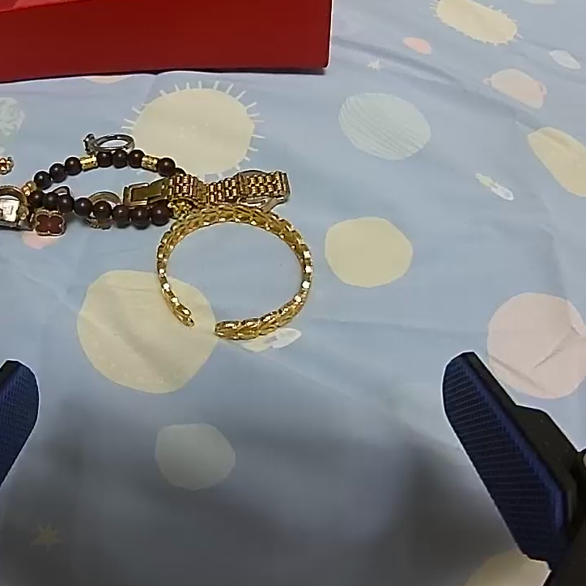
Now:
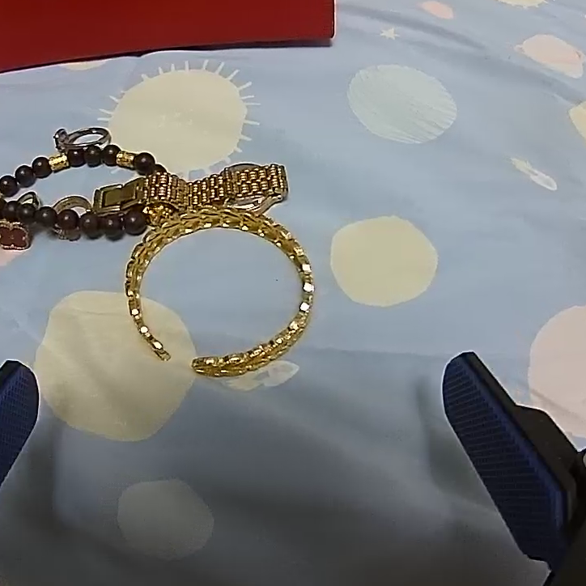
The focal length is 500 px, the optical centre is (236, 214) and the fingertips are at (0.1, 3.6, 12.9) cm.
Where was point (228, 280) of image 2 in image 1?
[241, 263]
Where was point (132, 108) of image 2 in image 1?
[152, 119]
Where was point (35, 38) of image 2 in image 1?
[61, 52]
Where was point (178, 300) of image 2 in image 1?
[199, 279]
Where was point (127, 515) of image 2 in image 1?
[162, 451]
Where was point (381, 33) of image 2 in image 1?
[368, 64]
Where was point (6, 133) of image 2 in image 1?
[38, 134]
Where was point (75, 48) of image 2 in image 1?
[99, 63]
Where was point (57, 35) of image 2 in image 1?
[82, 50]
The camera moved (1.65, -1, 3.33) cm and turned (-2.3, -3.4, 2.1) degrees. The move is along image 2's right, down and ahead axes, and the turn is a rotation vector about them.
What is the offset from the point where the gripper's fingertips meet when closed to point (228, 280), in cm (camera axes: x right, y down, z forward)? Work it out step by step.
Match in image 1: (241, 263)
Lens distortion: small
With the camera's turn undone = (241, 263) rotated by (2.3, 3.4, -2.1) degrees = (272, 242)
Parallax in x = 272 - 228 = 44 px
Pixels from centre = 272 - 236 = 36 px
Depth = (focal length * move right - pixels from centre * move ahead) / parallax = (500 * 1.65 - 36 * 3.33) / 44 = (825 - 119.88) / 44 = 705.12 / 44 = 16.0 cm
Right of the camera = (x - centre x) * depth / focal length = (228 - 236) * 16.0 / 500 = -0.3 cm
Down from the camera = (y - centre y) * depth / focal length = (280 - 214) * 16.0 / 500 = 2.1 cm
From the fingertips = (right, down, depth) - fingertips = (-0.3, 2.1, 16.0) - (0.1, 3.6, 12.9) = (-0.4, -1.5, 3.1) cm
Between the fingers? no
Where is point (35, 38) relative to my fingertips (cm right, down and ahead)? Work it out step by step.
Match in image 1: (61, 52)
Lens distortion: too large to triangulate
Estimated depth ≈ 22.8 cm
Right of the camera ≈ -10.2 cm
Down from the camera ≈ -9.0 cm
From the fingertips = (right, down, depth) - fingertips = (-10.2, -9.0, 22.8) - (0.1, 3.6, 12.9) = (-10.3, -12.6, 9.9) cm
Between the fingers? no
